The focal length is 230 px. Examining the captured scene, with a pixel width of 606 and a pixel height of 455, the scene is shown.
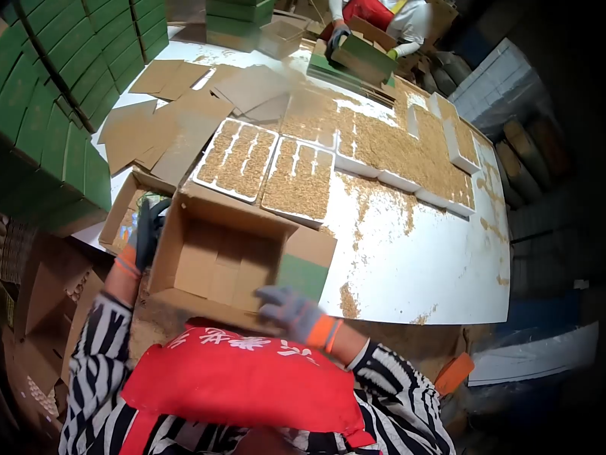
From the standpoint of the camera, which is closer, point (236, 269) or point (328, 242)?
point (236, 269)

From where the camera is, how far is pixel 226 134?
62.8cm

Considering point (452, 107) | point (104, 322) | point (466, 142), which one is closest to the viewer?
point (104, 322)

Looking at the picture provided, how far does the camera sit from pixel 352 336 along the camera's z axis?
1.214ft

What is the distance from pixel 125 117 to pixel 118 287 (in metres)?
0.707

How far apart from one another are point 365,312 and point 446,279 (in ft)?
1.368

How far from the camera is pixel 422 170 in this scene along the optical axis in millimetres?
798

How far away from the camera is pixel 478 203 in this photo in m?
1.010

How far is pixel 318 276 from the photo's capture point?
0.604 metres

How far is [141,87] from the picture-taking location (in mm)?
652

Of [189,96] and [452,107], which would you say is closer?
[189,96]

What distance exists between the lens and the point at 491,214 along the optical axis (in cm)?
103.2

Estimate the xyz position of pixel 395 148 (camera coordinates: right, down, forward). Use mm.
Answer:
(346, -289, 779)

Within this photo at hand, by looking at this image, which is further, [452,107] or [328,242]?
[452,107]

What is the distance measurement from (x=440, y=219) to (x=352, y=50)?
31.92 inches

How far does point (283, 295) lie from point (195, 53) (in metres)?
1.103

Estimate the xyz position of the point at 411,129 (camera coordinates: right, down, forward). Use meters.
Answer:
(0.509, -0.444, 0.925)

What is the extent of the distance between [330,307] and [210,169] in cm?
52.0

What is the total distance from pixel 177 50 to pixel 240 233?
994mm

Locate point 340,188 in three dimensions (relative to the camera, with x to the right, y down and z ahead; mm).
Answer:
(125, -130, 762)

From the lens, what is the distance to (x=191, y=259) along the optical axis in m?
0.529

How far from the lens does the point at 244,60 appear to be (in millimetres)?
816

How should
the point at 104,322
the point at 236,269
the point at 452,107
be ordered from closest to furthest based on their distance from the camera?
1. the point at 104,322
2. the point at 236,269
3. the point at 452,107
